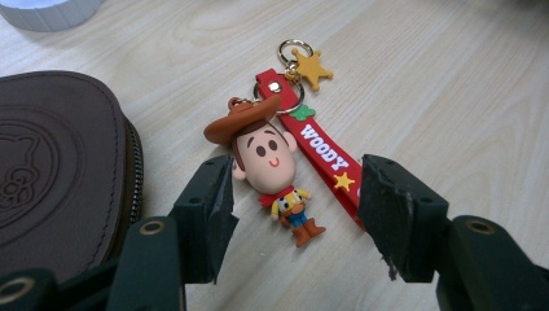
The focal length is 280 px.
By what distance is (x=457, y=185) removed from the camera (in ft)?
0.505

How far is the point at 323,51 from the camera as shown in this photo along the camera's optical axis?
18.6cm

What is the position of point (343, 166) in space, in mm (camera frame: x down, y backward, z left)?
(5, -140, -34)

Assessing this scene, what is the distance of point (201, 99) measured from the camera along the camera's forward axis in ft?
0.527

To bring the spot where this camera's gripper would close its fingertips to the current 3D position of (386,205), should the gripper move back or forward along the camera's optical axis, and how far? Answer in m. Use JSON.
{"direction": "back", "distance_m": 0.032}

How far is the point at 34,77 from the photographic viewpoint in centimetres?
12.7

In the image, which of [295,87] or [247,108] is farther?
[295,87]

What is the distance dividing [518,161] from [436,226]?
14.3cm

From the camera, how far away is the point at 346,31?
0.197 m

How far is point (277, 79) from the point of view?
0.536ft

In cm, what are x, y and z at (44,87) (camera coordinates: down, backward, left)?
(-3.1, -12.5, 10.3)

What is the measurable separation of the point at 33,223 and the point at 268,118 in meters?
0.100

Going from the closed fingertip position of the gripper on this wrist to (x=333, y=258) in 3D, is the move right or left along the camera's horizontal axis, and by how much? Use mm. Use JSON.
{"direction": "right", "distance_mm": 18}

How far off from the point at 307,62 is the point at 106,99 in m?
0.111

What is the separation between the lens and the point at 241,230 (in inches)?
5.21

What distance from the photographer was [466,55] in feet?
0.652

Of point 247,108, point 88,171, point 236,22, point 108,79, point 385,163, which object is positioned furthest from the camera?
point 236,22

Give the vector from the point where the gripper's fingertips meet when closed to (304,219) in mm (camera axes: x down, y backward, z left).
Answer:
(22, -17, -5)

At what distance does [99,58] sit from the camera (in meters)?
0.165

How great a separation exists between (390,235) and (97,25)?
8.01 inches

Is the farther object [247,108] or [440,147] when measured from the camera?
[440,147]

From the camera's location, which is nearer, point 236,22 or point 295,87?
point 295,87

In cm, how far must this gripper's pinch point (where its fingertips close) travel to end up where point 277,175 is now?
1.4

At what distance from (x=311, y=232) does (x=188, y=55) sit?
0.421ft

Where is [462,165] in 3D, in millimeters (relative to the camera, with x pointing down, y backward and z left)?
(5, -160, -108)

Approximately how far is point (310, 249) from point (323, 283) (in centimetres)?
1.5

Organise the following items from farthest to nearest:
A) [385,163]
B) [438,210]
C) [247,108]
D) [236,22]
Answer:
[236,22] → [247,108] → [385,163] → [438,210]
